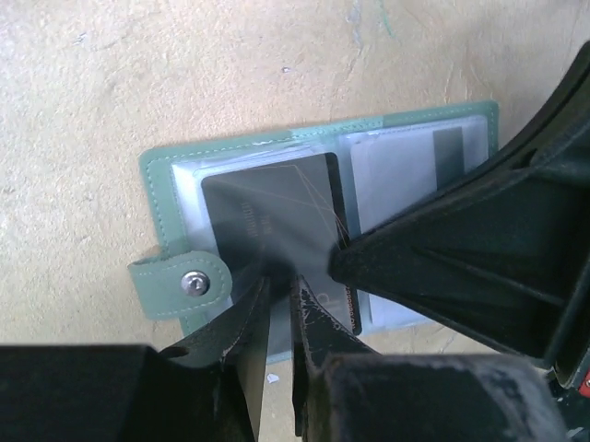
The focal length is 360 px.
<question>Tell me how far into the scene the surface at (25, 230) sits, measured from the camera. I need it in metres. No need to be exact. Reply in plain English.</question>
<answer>In camera coordinates, the surface at (25, 230) has a depth of 0.13 m.</answer>
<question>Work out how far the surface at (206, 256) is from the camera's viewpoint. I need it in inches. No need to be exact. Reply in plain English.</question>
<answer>In camera coordinates, the surface at (206, 256) has a depth of 6 in.</answer>
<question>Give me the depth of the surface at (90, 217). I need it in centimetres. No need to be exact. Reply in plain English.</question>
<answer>From the lens, the surface at (90, 217) is about 13 cm away.</answer>
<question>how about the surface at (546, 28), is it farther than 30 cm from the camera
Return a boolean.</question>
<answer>False</answer>
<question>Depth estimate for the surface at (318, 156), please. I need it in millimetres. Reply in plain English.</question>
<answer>In camera coordinates, the surface at (318, 156) has a depth of 149 mm.</answer>
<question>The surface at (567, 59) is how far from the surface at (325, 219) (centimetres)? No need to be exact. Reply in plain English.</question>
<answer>Straight-line distance, the surface at (325, 219) to the surface at (567, 59): 15 cm.</answer>
